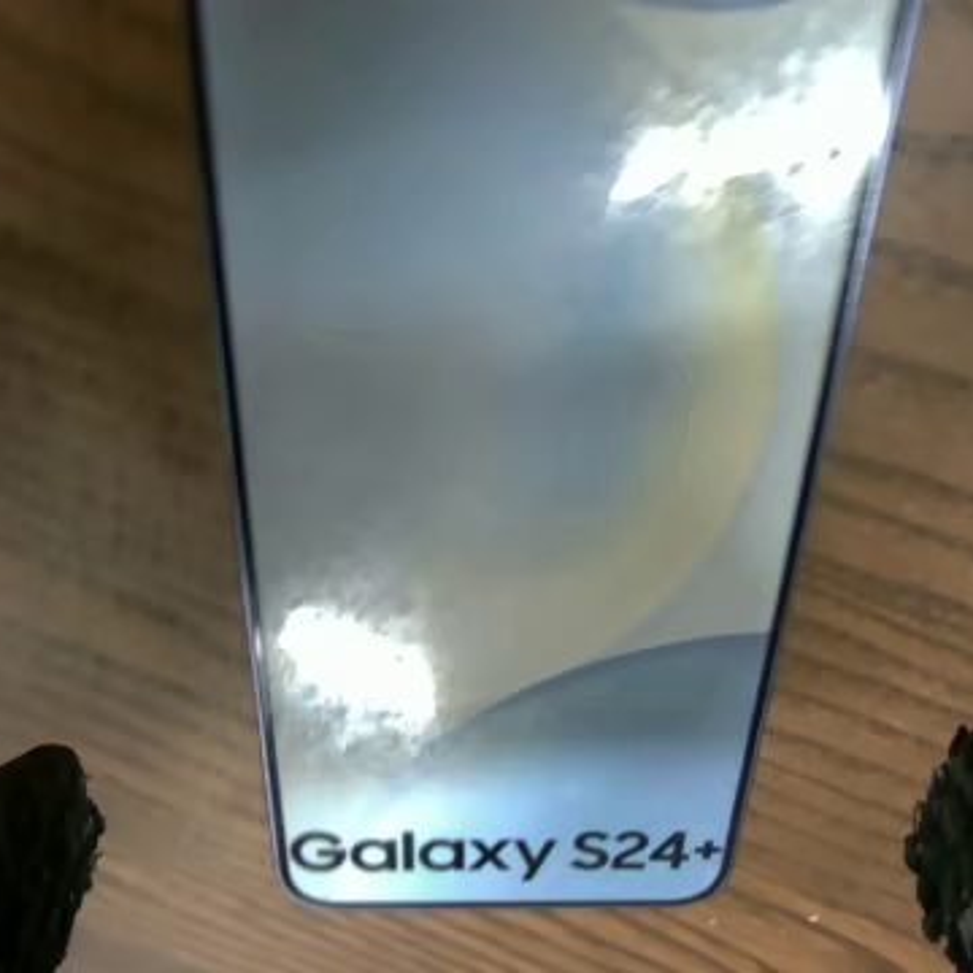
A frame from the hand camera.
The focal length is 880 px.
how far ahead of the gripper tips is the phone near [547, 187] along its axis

approximately 3.3 cm

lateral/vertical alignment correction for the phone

right: 0.4 cm; up: 5.9 cm

